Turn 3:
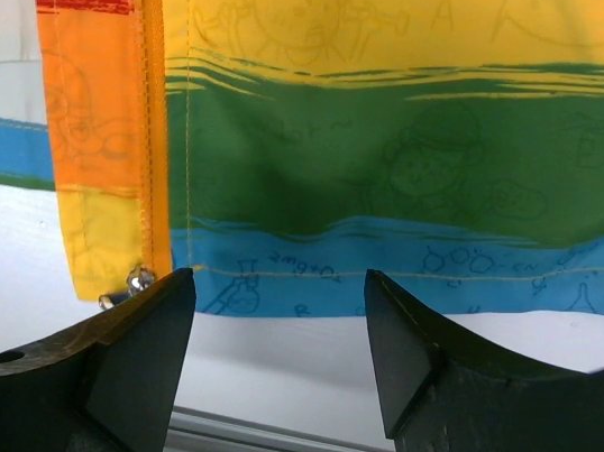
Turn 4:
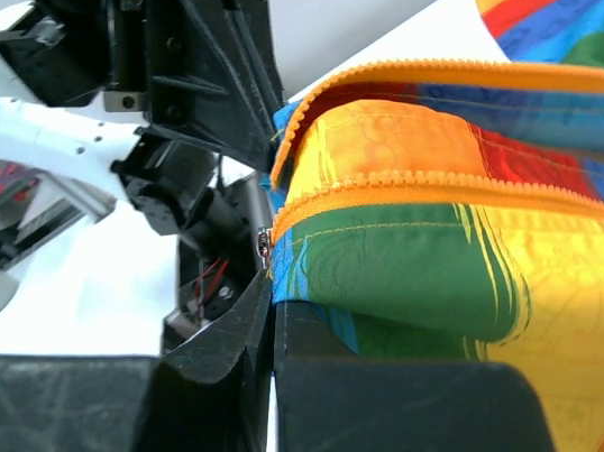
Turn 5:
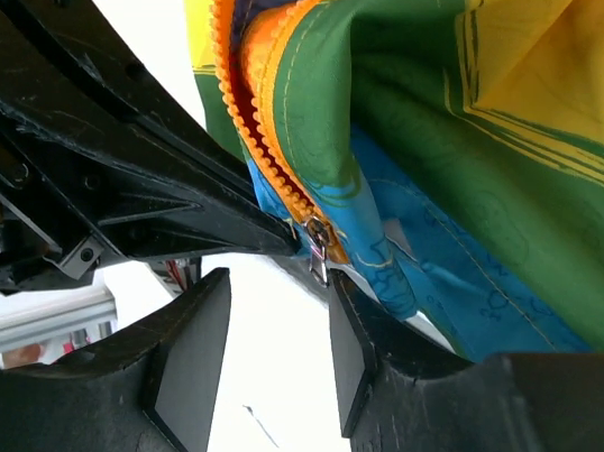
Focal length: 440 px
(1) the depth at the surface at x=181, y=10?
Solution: Around 0.321 metres.
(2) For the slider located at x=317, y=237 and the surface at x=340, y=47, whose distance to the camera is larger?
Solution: The slider located at x=317, y=237.
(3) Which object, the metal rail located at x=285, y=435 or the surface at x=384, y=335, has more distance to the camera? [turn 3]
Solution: The metal rail located at x=285, y=435.
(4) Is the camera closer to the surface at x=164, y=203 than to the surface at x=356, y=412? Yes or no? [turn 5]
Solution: No.
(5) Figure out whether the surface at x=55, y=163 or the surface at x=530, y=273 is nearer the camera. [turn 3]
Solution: The surface at x=55, y=163.
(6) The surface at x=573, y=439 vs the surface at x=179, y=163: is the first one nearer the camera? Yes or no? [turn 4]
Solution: Yes.
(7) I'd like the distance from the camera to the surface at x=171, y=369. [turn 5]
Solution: Around 0.081 metres.
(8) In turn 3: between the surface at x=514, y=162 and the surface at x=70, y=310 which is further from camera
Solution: The surface at x=70, y=310.
